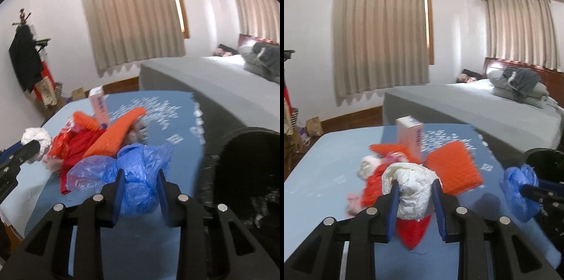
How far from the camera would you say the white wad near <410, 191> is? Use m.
0.111 meters.
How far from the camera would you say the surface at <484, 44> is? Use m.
2.311 meters.
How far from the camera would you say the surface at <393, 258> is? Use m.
0.145 meters.
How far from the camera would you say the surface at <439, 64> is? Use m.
2.491 meters.
